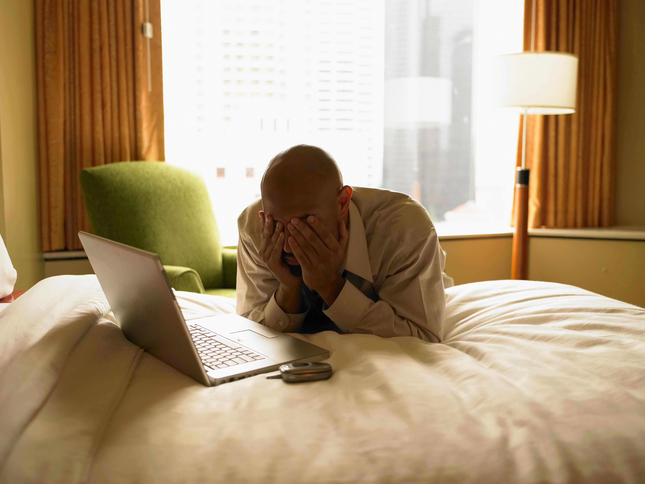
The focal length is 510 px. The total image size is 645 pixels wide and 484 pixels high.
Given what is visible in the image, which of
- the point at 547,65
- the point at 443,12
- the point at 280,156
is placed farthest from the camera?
the point at 443,12

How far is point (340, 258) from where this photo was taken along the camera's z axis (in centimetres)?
133

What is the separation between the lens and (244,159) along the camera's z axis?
3602 mm

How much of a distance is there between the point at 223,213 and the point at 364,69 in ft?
4.93

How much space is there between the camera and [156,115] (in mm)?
3160

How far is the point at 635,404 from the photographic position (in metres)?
0.79

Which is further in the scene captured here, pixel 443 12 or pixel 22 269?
pixel 443 12

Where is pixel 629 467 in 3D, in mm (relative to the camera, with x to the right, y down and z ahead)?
(422, 310, 696)

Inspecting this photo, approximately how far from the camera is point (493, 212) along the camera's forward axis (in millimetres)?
4137

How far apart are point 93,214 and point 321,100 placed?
5.96 feet

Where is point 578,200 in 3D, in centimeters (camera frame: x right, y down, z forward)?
(192, -31, 379)

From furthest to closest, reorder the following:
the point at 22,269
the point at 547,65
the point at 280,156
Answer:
the point at 547,65 → the point at 22,269 → the point at 280,156

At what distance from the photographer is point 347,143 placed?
3820mm

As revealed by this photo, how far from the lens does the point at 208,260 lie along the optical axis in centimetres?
288

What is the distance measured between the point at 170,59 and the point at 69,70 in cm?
67

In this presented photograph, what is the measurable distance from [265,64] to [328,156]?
2.50 m

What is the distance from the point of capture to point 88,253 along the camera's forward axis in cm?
119

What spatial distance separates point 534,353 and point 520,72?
8.05ft

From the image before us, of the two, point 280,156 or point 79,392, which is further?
point 280,156

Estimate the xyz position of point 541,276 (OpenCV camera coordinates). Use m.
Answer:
(1.62, 0.26, 3.75)

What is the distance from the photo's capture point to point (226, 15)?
3480 millimetres

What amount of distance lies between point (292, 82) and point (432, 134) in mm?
1166

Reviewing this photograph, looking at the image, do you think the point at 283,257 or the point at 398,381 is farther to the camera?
the point at 283,257
